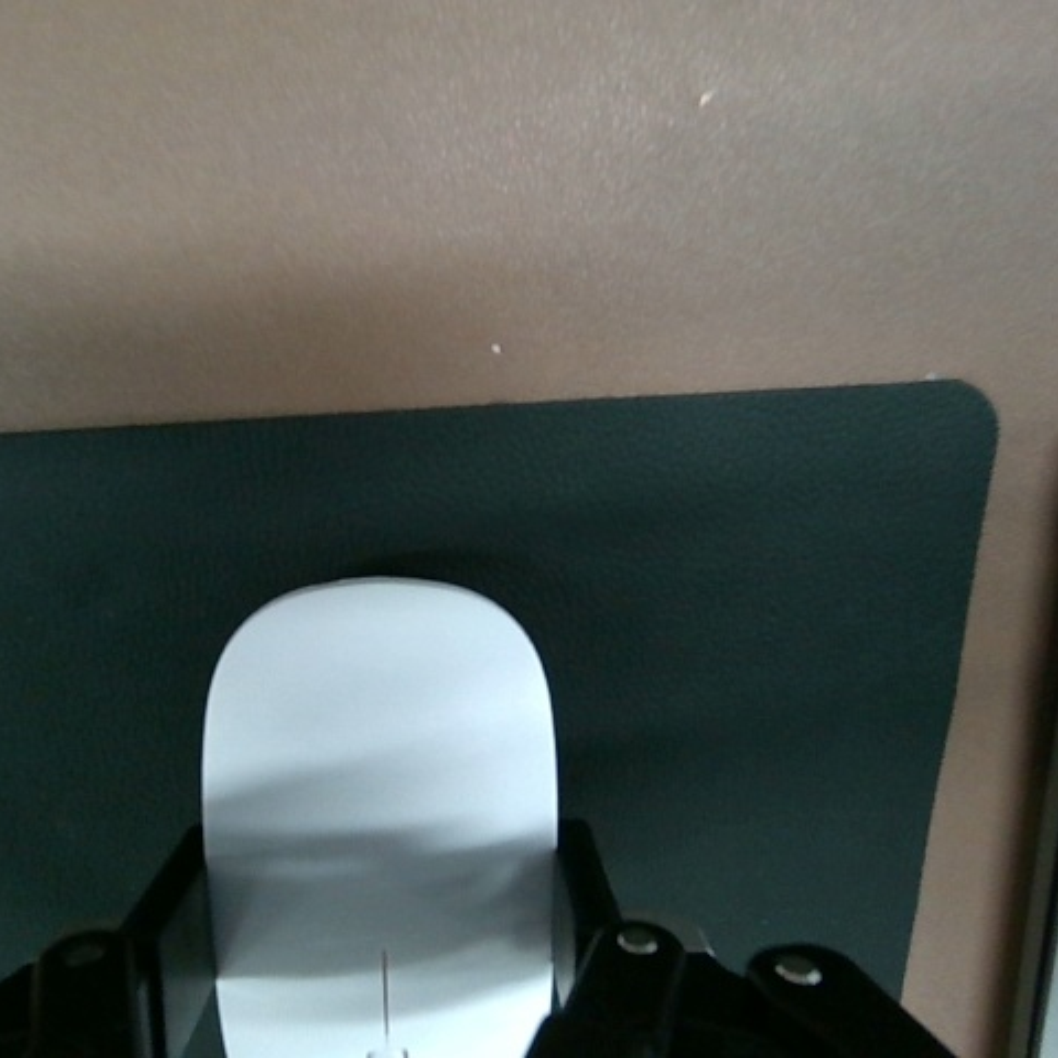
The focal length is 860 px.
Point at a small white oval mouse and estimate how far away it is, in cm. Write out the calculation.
Location: (380, 781)
Opposite edges: (203, 818), (556, 818)
Apparent size = 556 − 203 = 353 px
Real size ≈ 5.9 cm
Distance = focal length × real size / apparent size = 860 × 5.9 / 353 = 14.4 cm
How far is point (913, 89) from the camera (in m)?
0.13
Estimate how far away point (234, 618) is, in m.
0.16
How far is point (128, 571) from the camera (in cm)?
15.5
